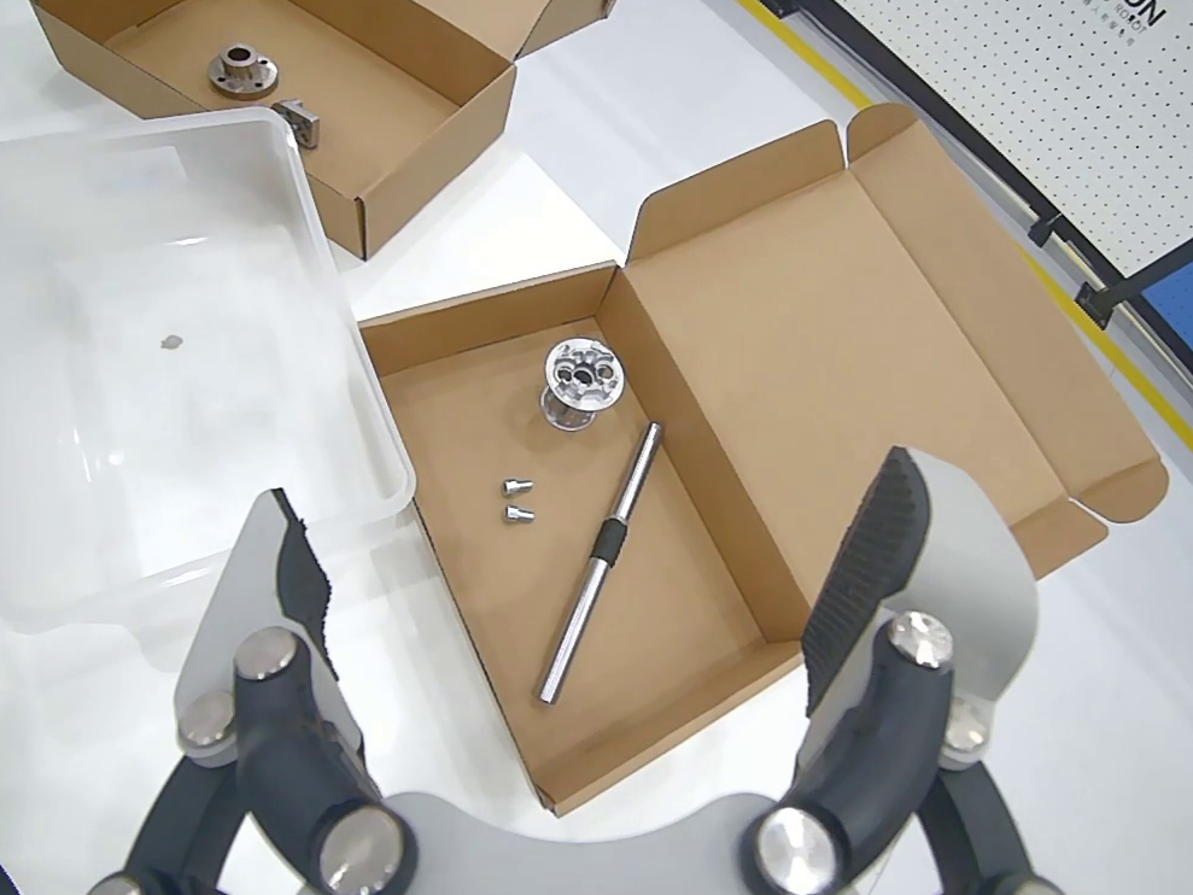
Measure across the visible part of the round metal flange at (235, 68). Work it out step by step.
Actual size ≈ 5.0 cm
Opposite edges: (217, 56), (270, 91)
Size in the image = √((270 - 217)² + (91 - 56)²) = 64 px
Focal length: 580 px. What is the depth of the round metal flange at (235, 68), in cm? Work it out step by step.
Distance = focal length × actual size / size in the image = 580 × 5.0 / 64 = 45.3 cm
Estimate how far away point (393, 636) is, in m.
0.37
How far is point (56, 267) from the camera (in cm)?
39.3
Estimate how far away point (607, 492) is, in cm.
44.2
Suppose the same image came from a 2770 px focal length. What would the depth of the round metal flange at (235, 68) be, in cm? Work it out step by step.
Distance = focal length × actual size / size in the image = 2770 × 5.0 / 64 = 216.4 cm
